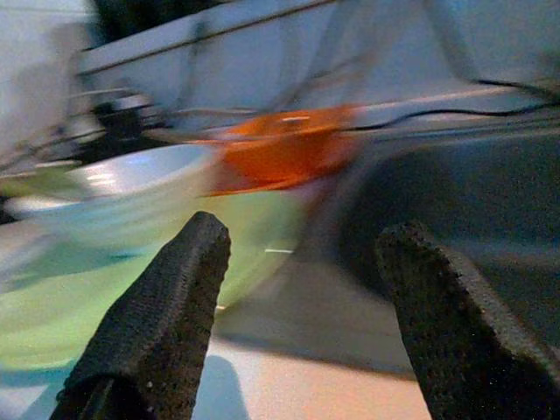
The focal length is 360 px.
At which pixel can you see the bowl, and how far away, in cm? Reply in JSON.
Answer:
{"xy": [141, 197], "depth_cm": 23.8}

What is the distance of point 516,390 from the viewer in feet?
0.186

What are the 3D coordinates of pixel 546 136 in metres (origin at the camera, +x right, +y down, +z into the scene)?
(0.299, -0.075, 0.389)

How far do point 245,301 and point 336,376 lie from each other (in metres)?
0.077

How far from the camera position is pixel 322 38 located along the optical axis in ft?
1.661

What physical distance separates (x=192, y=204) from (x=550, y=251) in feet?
1.388

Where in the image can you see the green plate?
(106,290)

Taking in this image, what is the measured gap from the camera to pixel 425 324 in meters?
0.079

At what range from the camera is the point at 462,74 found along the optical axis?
1.511 ft

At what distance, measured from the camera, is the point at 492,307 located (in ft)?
0.209

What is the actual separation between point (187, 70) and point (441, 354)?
666 millimetres

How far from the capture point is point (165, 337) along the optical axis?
2.39 inches

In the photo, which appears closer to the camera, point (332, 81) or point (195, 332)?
point (195, 332)

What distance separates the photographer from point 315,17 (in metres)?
0.497

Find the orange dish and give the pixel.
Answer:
(280,153)

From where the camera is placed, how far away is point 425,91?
49.2 centimetres

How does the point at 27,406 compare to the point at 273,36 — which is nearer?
the point at 27,406

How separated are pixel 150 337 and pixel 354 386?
109mm

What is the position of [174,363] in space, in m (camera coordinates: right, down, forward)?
(-0.019, 0.029, 0.064)

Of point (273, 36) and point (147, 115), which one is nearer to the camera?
point (273, 36)
